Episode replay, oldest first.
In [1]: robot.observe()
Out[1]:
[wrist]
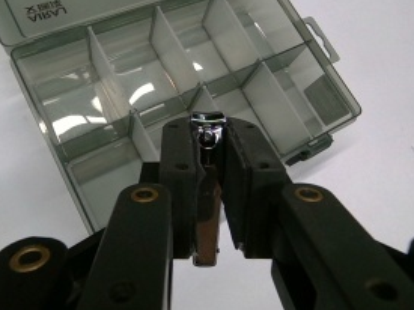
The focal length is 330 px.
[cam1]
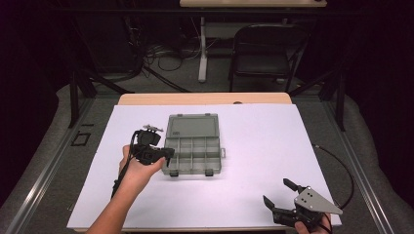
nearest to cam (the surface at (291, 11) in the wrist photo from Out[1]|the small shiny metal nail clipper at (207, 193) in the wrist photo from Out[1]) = The small shiny metal nail clipper at (207, 193) in the wrist photo from Out[1]
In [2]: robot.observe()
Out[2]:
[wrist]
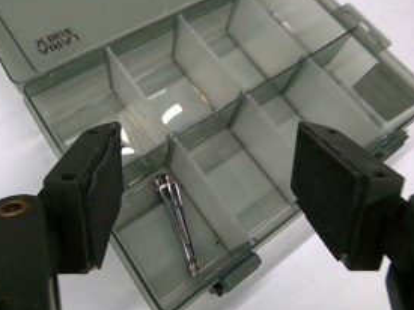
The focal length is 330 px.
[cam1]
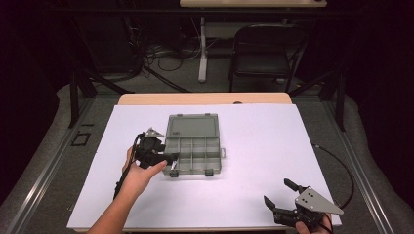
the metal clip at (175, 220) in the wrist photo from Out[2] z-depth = 18.5 cm
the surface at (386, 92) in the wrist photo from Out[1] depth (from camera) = 30.1 cm
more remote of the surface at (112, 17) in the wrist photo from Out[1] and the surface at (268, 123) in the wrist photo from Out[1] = The surface at (268, 123) in the wrist photo from Out[1]
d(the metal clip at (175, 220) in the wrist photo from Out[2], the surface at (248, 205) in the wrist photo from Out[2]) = 4.5 cm
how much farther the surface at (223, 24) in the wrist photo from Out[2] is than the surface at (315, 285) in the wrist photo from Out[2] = 4.6 cm
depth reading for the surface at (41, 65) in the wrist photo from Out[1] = 21.5 cm
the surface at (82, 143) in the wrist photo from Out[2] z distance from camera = 9.0 cm
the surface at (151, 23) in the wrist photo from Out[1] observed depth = 23.2 cm
